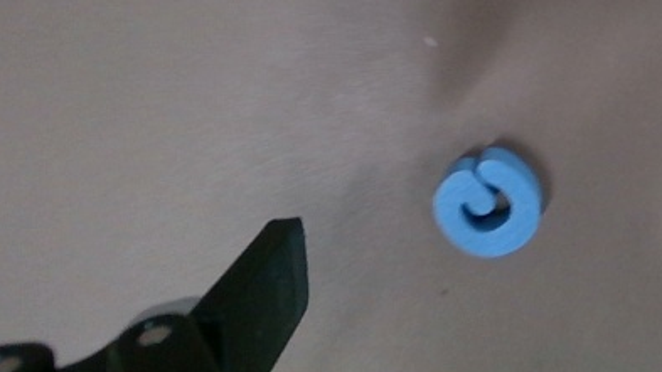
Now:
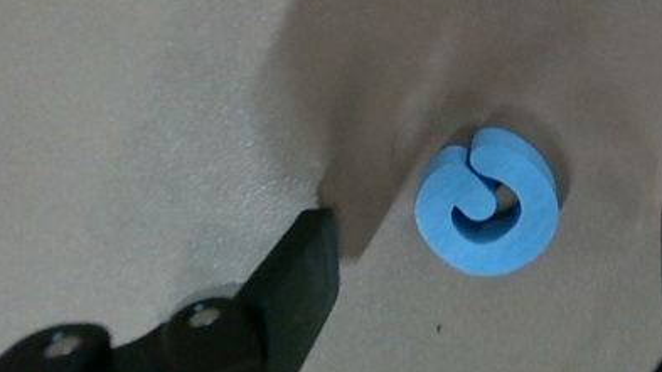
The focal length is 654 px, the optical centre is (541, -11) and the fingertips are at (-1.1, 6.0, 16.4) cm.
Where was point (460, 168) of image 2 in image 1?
[469, 175]
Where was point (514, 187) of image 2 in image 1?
[508, 194]
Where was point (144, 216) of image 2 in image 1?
[240, 188]
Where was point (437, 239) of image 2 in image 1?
[447, 225]
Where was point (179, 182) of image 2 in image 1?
[269, 161]
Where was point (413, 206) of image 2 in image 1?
[433, 198]
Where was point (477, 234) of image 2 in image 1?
[478, 225]
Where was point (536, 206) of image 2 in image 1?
[523, 209]
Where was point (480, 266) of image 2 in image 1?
[479, 249]
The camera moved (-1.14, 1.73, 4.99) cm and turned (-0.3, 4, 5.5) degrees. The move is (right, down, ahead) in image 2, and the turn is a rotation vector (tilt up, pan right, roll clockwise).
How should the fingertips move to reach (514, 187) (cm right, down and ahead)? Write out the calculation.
In image 1: (508, 194)
Lens distortion: small
With the camera's turn undone = (508, 194) rotated by (0.3, -4, -5.5) degrees = (482, 196)
Parallax in x = 482 - 514 = -32 px
Pixels from centre = 482 - 541 = -59 px
Depth = (focal length · move right - pixels from centre · move ahead) / parallax = (654 · (-1.14) - (-59) · 4.99) / (-32) = (-745.56 - (-294.41)) / (-32) = -451.15 / (-32) = 14.1 cm
Right of the camera = (x - centre x) · depth / focal length = (514 - 541) · 14.1 / 654 = -0.6 cm
Down from the camera = (y - centre y) · depth / focal length = (187 - (-11)) · 14.1 / 654 = 4.3 cm
Offset = (right, down, depth) - fingertips = (-0.6, 4.3, 14.1) - (-1.1, 6.0, 16.4) = (0.5, -1.7, -2.3) cm
Between the fingers? no
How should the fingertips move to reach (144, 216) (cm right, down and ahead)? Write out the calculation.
In image 1: (240, 188)
Lens distortion: small
With the camera's turn undone = (240, 188) rotated by (0.3, -4, -5.5) degrees = (205, 222)
Parallax in x = 205 - 144 = 61 px
Pixels from centre = 205 - 541 = -336 px
Depth = (focal length · move right - pixels from centre · move ahead) / parallax = (654 · (-1.14) - (-336) · 4.99) / 61 = (-745.56 - (-1676.64)) / 61 = 931.08 / 61 = 15.3 cm
Right of the camera = (x - centre x) · depth / focal length = (144 - 541) · 15.3 / 654 = -9.3 cm
Down from the camera = (y - centre y) · depth / focal length = (216 - (-11)) · 15.3 / 654 = 5.3 cm
Offset = (right, down, depth) - fingertips = (-9.3, 5.3, 15.3) - (-1.1, 6.0, 16.4) = (-8.2, -0.7, -1.1) cm
Between the fingers? no
